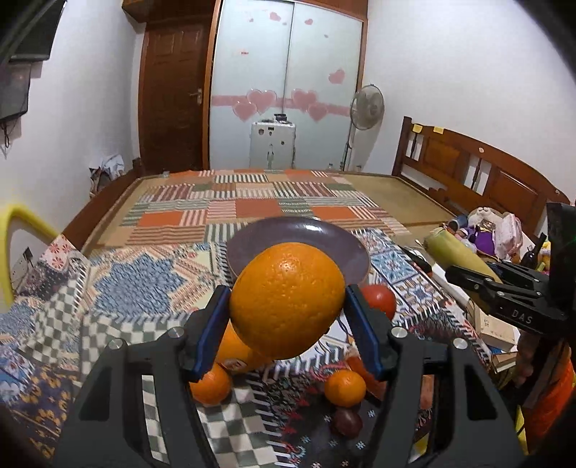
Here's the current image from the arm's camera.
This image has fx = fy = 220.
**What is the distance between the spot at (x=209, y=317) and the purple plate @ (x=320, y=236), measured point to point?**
283 mm

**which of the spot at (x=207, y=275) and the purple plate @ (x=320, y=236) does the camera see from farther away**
the purple plate @ (x=320, y=236)

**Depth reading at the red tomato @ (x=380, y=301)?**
204 mm

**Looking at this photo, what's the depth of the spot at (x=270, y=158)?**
1755 mm

